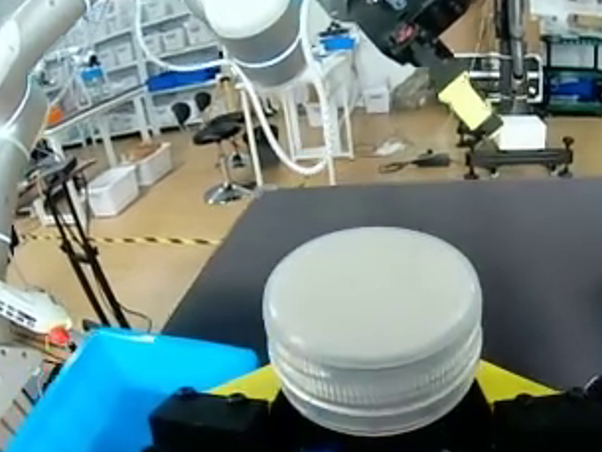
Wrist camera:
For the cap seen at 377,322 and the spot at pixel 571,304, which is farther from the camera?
the spot at pixel 571,304
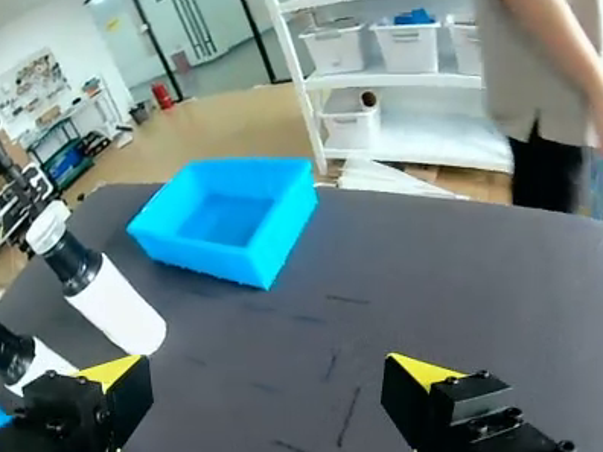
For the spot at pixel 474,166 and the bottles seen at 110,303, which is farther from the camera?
the spot at pixel 474,166
